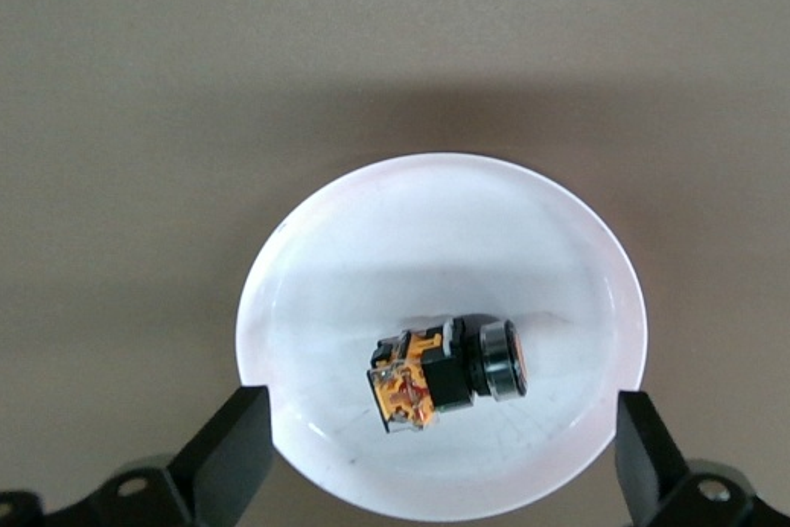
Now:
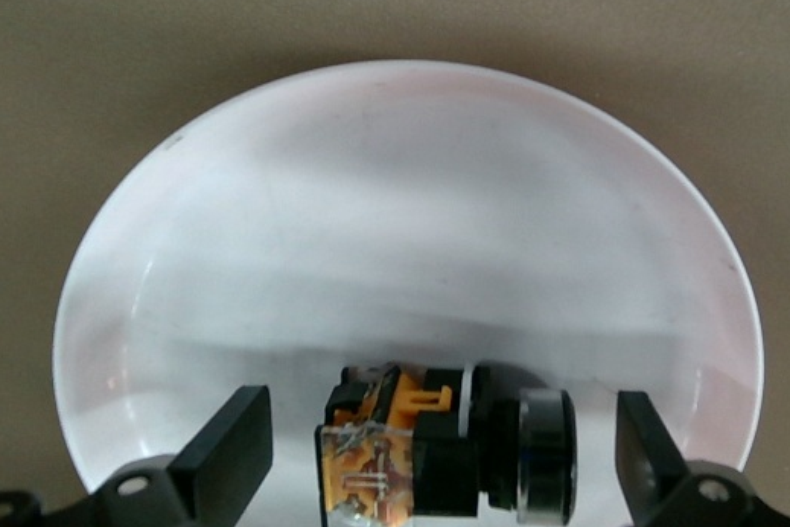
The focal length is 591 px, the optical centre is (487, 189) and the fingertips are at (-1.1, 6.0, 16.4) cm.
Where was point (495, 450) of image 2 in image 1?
[469, 361]
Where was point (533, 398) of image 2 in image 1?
[488, 329]
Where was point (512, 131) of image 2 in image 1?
[465, 181]
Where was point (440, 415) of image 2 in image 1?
[435, 349]
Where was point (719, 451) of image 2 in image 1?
[633, 339]
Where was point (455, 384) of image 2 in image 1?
[441, 331]
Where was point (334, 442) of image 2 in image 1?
[379, 377]
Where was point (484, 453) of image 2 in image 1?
[463, 363]
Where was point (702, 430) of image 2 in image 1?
[621, 327]
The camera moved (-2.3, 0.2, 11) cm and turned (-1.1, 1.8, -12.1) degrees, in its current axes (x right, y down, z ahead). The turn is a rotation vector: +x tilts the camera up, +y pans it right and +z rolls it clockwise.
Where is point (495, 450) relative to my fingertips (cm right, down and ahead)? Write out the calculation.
Same point in image 1: (469, 361)
Lens distortion: small
With the camera's turn undone = (469, 361) rotated by (1.1, -1.8, 12.1) degrees = (416, 340)
Shift in y = 340 - 450 = -110 px
Pixels from centre = 340 - 189 = 151 px
Depth = (focal length * move down - pixels from centre * move ahead) / shift = (591 * 0.2 - 151 * 11) / (-110) = (118.2 - 1661) / (-110) = -1542.8 / (-110) = 14.0 cm
Right of the camera = (x - centre x) * depth / focal length = (495 - 487) * 14.0 / 591 = 0.2 cm
Down from the camera = (y - centre y) * depth / focal length = (450 - 189) * 14.0 / 591 = 6.2 cm
Offset = (right, down, depth) - fingertips = (0.2, 6.2, 14.0) - (-1.1, 6.0, 16.4) = (1.3, 0.2, -2.4) cm
Between the fingers? yes
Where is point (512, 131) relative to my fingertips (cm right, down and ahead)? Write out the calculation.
Same point in image 1: (465, 181)
Lens distortion: small
With the camera's turn undone = (465, 181) rotated by (1.1, -1.8, 12.1) degrees = (450, 163)
Shift in x = 450 - 512 = -62 px
Pixels from centre = 450 - 487 = -37 px
Depth = (focal length * move right - pixels from centre * move ahead) / shift = (591 * (-2.3) - (-37) * 11) / (-62) = (-1359.3 - (-407)) / (-62) = -952.3 / (-62) = 15.4 cm
Right of the camera = (x - centre x) * depth / focal length = (512 - 487) * 15.4 / 591 = 0.7 cm
Down from the camera = (y - centre y) * depth / focal length = (131 - 189) * 15.4 / 591 = -1.5 cm
Offset = (right, down, depth) - fingertips = (0.7, -1.5, 15.4) - (-1.1, 6.0, 16.4) = (1.8, -7.5, -1.0) cm
Between the fingers? no
